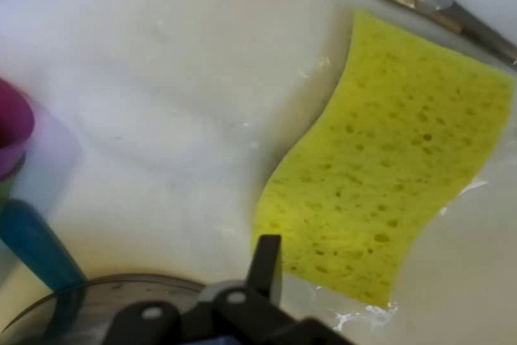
Suppose the planner mirrors the frame horizontally. Which side, right or left, holds the yellow sponge?
Answer:
Left
If this photo were printed on thin paper and viewed from the printed side, on which side would the yellow sponge be: right or left?
Answer:
Right
